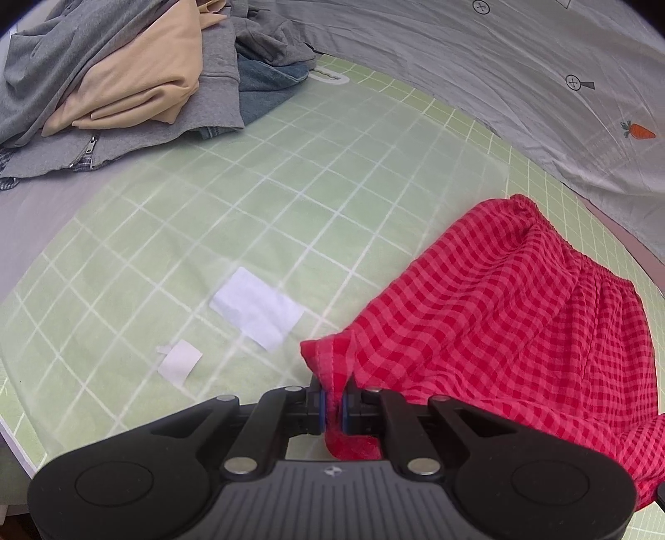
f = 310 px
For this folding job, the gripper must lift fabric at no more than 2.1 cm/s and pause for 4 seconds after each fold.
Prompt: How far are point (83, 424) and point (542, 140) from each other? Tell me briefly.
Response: Estimated: 0.682 m.

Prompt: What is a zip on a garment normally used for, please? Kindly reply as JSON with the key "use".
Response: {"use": "fastening and unfastening the garment"}

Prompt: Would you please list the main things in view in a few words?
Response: Red checked garment, pile of clothes, green grid mat, white pieces, printed fabric, black gripper.

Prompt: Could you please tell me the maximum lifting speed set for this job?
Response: The maximum lifting speed is 2.1 cm/s.

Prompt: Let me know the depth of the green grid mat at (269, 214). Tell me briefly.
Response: The camera is 0.247 m from the green grid mat at (269, 214).

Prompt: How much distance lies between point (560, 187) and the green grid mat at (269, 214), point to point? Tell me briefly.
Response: Around 0.482 m.

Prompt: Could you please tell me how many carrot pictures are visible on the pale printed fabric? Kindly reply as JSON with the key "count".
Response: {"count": 1}

